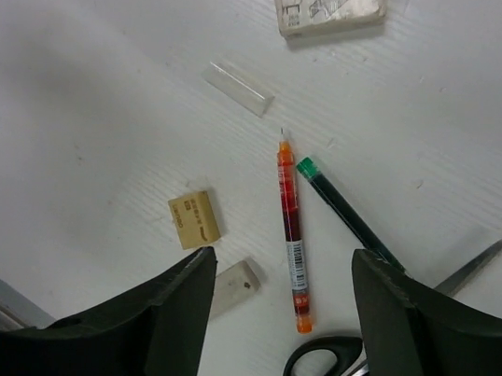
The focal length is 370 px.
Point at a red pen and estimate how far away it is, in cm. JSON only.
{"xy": [286, 169], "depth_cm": 21.1}
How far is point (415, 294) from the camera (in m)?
0.093
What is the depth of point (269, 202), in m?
0.222
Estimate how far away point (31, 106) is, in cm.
25.0
